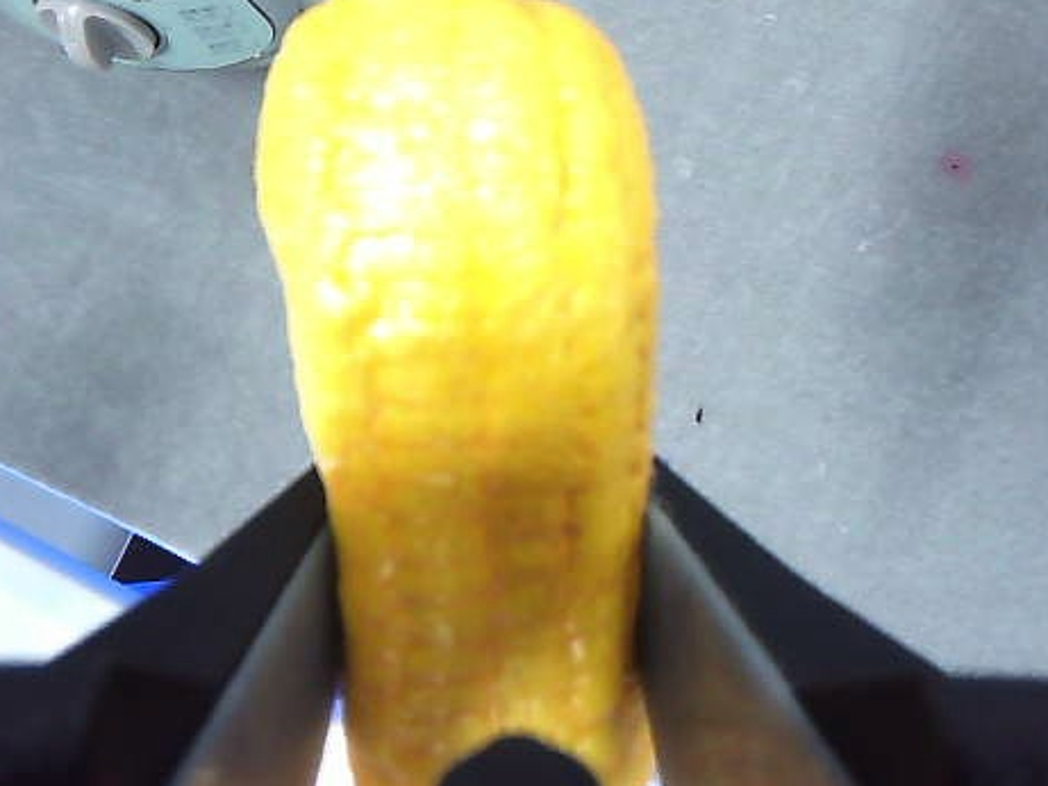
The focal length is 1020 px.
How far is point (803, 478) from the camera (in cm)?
38.3
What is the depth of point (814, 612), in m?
0.091
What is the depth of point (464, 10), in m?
0.102
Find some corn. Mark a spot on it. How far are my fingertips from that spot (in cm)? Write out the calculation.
Where the fingertips would meet: pixel (512, 524), depth ~ 12.3 cm
Corn: pixel (464, 421), depth ~ 9.7 cm
Forward = object depth - fingertip depth = 9.7 - 12.3 = -2.6 cm
Right of the fingertips ~ -0.5 cm
Down from the fingertips ~ -1.6 cm
Straight-line distance = sqrt(forward**2 + right**2 + down**2) = sqrt((-2.6)**2 + (-0.5)**2 + (-1.6)**2) = 3.1 cm
